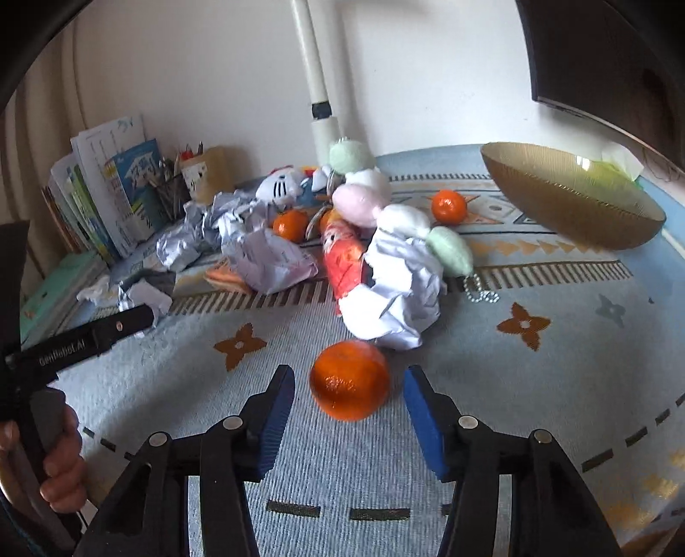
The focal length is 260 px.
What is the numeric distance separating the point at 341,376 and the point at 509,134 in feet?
1.845

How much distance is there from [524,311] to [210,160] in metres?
0.538

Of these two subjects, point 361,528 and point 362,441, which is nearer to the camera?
point 361,528

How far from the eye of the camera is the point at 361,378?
0.111 meters

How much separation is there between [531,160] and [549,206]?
0.214 m

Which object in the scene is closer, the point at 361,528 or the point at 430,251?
the point at 361,528

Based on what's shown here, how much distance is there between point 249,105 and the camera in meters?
0.402

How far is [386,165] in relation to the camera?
446 millimetres

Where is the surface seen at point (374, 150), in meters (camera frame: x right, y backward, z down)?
(0.056, -0.450, -0.296)

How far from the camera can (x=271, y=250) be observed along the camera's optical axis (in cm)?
20.7

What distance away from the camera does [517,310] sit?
159 mm

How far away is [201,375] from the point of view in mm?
164

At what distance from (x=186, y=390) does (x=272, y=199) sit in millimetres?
207

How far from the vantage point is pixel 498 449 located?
6.2 cm

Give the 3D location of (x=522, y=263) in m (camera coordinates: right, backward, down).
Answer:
(0.158, -0.195, -0.035)

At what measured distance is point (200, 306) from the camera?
22.5 cm

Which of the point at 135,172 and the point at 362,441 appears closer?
the point at 362,441

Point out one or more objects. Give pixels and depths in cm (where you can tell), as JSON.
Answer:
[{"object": "orange", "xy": [349, 386], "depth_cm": 11.0}, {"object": "amber glass bowl", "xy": [570, 202]}]
